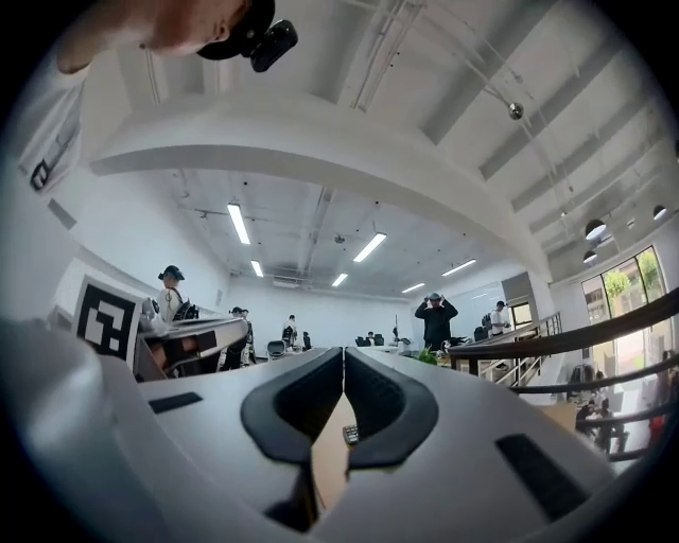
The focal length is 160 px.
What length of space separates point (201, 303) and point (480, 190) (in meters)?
7.18

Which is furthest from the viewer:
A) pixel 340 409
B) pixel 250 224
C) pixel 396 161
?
pixel 250 224

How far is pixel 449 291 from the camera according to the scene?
5733 mm

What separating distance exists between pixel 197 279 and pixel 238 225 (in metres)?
2.72

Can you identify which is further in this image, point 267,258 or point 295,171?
point 267,258

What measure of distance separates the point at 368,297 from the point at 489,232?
5.89 meters

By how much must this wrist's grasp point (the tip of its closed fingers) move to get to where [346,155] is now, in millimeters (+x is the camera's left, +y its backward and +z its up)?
(-33, -954, 917)

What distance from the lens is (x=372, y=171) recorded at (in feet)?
3.54

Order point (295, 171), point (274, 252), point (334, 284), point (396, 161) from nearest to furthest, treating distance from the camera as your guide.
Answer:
point (295, 171) → point (396, 161) → point (274, 252) → point (334, 284)

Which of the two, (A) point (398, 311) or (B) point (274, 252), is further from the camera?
(A) point (398, 311)

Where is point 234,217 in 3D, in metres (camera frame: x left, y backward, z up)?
(1.936, -2.493, 0.933)

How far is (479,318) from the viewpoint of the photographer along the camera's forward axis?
14.394ft

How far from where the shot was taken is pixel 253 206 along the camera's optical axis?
121.82 inches

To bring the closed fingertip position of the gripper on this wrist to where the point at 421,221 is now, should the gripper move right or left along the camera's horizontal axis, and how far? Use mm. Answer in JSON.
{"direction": "right", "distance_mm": 2011}

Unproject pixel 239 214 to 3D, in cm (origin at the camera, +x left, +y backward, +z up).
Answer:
(180.2, -243.0, 96.0)

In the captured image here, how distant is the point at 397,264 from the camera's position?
6030mm

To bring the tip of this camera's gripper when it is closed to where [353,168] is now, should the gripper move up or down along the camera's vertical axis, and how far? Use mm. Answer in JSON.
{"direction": "up", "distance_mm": 775}

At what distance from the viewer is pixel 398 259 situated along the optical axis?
565.9 centimetres

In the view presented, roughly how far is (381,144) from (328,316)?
6.06m

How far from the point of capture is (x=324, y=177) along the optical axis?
3.596 feet

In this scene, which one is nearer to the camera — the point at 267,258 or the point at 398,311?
the point at 267,258

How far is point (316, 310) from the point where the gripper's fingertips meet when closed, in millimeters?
6555

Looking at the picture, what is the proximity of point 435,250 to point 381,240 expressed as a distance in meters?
3.11

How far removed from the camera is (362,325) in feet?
21.93

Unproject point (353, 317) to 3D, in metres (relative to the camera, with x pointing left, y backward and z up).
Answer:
(-0.465, -6.684, -2.044)

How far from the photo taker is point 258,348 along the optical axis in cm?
533.2

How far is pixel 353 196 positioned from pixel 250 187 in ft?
6.69
